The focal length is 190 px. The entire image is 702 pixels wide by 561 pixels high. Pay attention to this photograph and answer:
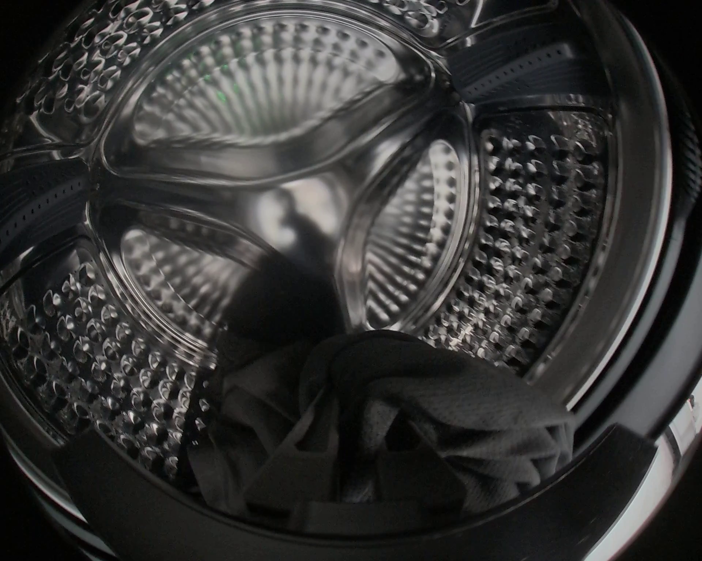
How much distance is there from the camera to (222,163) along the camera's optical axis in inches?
4.83

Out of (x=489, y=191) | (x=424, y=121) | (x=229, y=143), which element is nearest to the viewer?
(x=229, y=143)

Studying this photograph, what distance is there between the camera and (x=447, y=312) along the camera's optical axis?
29.7 centimetres

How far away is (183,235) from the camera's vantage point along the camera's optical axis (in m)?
0.145

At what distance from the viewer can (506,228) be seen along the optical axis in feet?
0.703

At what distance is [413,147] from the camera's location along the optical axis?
0.586ft

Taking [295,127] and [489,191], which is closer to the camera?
[295,127]

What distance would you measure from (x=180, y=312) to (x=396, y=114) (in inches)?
13.43

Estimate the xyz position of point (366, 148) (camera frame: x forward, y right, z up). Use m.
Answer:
(0.155, 0.016, 0.123)

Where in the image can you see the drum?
(540, 220)

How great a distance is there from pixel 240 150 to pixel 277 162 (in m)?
0.034

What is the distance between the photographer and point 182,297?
0.184m

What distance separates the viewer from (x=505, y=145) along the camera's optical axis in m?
0.172

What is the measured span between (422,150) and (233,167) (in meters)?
0.199

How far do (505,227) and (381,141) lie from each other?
0.204m

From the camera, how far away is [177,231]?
0.465 feet

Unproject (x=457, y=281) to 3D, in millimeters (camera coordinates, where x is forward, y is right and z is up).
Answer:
(293, 180, -1)
